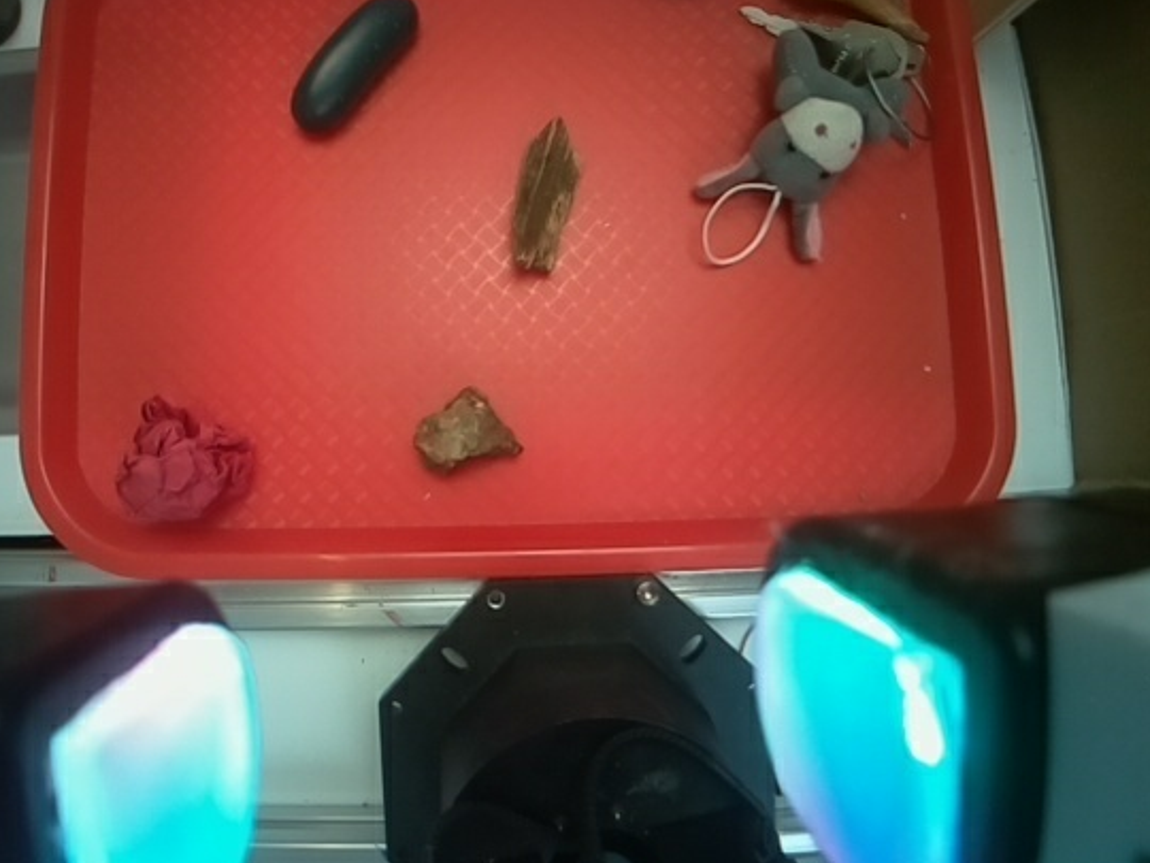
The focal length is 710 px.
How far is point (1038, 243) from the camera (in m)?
0.310
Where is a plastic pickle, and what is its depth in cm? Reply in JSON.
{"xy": [354, 62], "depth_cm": 28.7}
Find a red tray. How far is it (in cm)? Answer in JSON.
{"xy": [290, 324], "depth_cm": 29.5}
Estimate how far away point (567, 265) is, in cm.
29.9
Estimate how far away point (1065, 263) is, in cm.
30.6
